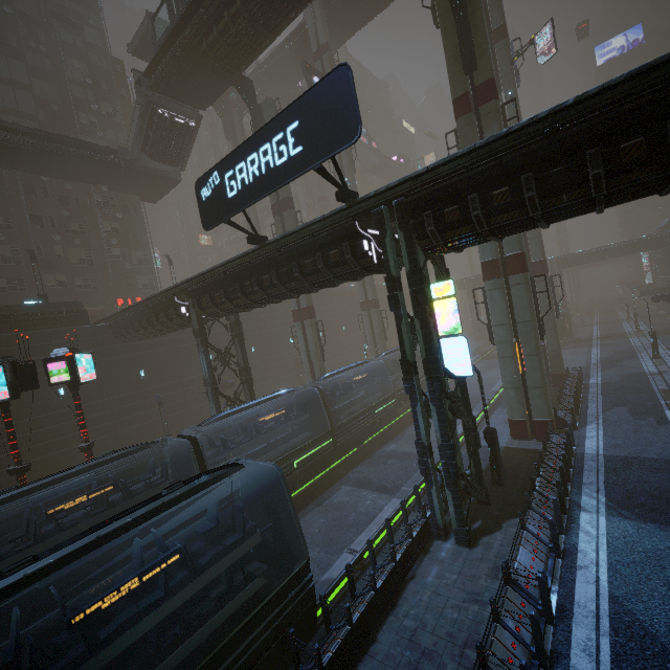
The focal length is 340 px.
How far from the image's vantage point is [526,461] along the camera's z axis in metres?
16.4

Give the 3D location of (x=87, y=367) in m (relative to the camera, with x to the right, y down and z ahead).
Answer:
(-11.98, 1.59, 16.20)

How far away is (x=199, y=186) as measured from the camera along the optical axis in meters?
13.2

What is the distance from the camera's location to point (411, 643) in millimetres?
8570

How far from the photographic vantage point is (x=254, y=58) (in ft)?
79.0

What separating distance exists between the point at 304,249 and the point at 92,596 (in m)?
11.5

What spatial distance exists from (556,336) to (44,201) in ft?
160

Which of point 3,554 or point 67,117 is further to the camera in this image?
point 67,117

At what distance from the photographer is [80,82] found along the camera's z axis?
37.1 metres

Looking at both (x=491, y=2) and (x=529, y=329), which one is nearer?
(x=529, y=329)

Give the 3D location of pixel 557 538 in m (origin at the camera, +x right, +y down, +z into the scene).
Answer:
(6.77, 6.20, 10.20)

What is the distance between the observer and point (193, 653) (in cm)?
782

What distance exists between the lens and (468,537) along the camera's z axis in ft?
37.3

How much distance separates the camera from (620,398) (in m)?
22.1

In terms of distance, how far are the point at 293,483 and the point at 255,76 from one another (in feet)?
160

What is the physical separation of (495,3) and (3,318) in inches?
1678

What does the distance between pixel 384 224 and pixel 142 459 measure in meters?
28.6

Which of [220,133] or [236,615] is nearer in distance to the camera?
[236,615]

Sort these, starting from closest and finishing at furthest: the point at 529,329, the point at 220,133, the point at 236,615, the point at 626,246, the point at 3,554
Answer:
the point at 236,615 < the point at 3,554 < the point at 529,329 < the point at 626,246 < the point at 220,133

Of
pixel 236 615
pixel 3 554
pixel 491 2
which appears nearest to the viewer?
pixel 236 615

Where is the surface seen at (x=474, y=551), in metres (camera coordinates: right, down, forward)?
(4.70, 7.27, 11.27)

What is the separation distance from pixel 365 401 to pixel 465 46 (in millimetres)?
21173

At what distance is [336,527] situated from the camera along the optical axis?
52.1ft
